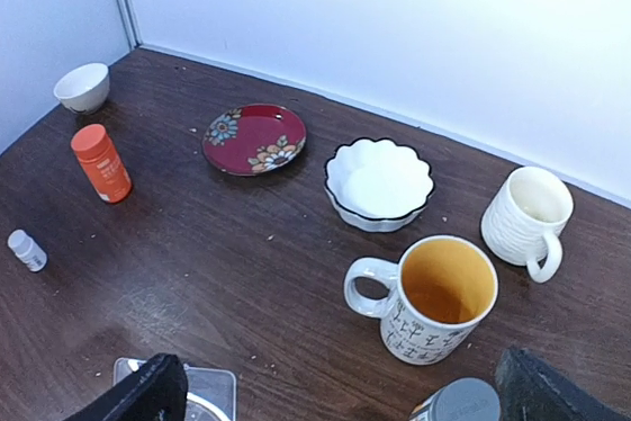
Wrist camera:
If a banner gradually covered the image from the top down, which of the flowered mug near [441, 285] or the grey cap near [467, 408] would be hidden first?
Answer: The flowered mug
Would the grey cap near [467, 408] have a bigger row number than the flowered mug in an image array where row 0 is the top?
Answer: Yes
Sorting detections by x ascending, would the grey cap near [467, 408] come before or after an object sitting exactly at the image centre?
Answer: After
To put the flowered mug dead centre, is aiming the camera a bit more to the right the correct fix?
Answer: Yes
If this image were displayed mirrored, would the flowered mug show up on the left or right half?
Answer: Left
